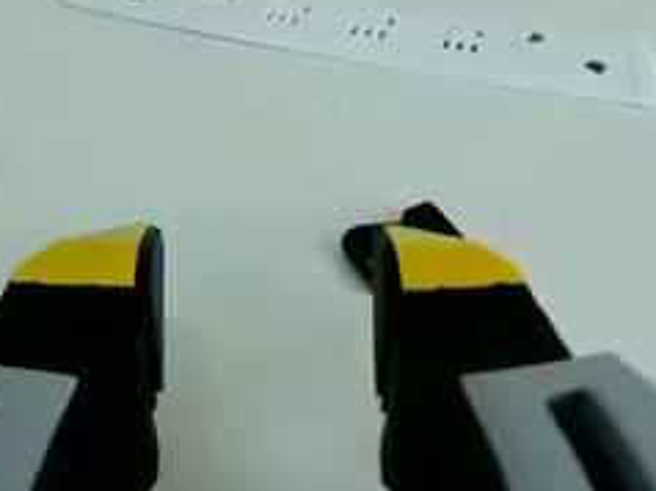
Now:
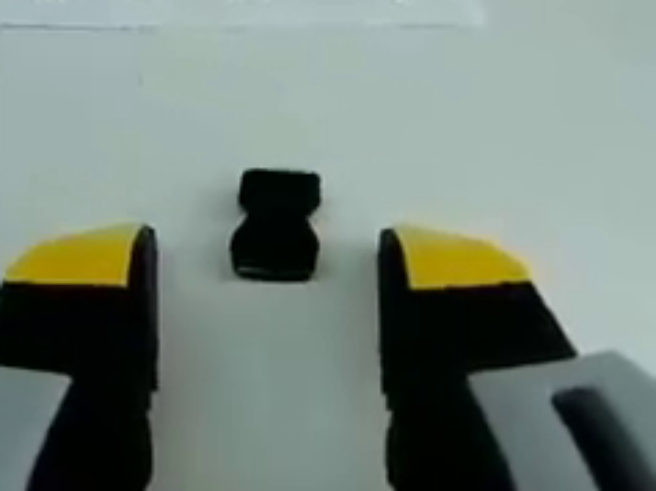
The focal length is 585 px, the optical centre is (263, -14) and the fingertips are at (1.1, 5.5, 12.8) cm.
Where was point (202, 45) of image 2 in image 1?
[401, 87]
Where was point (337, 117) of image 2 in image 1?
[499, 173]
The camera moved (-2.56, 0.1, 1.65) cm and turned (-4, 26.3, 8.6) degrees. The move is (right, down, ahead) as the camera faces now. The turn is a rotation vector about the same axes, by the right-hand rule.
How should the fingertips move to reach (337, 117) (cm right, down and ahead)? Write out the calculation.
In image 1: (499, 173)
Lens distortion: too large to triangulate
Depth by eye ≈ 18.3 cm
Right of the camera = (x - centre x) · depth / focal length = (337 - 263) · 18.3 / 585 = 2.3 cm
Down from the camera = (y - centre y) · depth / focal length = (117 - (-14)) · 18.3 / 585 = 4.1 cm
Offset = (right, down, depth) - fingertips = (2.3, 4.1, 18.3) - (1.1, 5.5, 12.8) = (1.2, -1.4, 5.5) cm
Is that point where the fingertips would close? no
